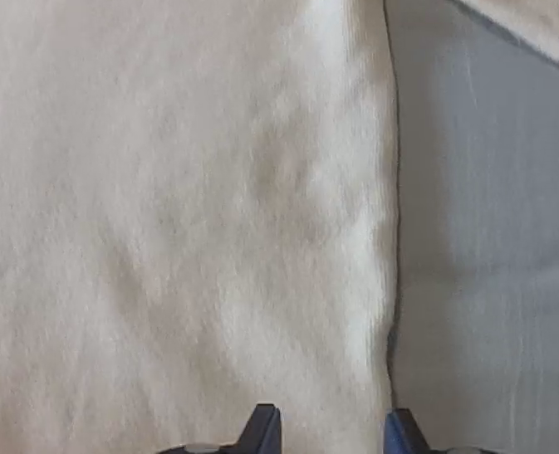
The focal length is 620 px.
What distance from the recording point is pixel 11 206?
30.7cm

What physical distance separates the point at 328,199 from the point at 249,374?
0.08 metres

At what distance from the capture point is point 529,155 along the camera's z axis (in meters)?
0.26

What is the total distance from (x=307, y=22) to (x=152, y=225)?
13.3 centimetres

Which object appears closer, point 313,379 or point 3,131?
point 313,379

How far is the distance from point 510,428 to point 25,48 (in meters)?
0.35

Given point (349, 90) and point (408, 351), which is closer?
point (408, 351)

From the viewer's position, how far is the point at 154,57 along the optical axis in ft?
1.08

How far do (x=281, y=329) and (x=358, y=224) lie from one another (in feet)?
0.18

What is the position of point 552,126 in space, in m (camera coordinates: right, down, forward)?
(0.122, -0.047, 0.259)

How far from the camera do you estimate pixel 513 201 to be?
248 mm

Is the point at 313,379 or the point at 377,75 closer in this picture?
the point at 313,379

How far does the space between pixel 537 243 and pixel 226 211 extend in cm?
13.4

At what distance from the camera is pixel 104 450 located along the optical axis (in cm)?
24.2

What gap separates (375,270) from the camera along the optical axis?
0.805 feet

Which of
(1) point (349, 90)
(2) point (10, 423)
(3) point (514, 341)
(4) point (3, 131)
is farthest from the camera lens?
(4) point (3, 131)

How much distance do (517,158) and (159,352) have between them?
0.573 ft

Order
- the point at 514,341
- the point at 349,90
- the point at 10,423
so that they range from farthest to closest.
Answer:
the point at 349,90, the point at 10,423, the point at 514,341

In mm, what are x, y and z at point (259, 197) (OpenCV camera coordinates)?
(-9, -13, 274)

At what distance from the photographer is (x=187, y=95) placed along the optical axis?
0.31 m

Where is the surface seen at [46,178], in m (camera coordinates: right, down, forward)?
(-0.122, -0.027, 0.309)

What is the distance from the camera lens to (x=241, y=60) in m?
0.31

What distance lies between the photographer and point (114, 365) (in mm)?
256
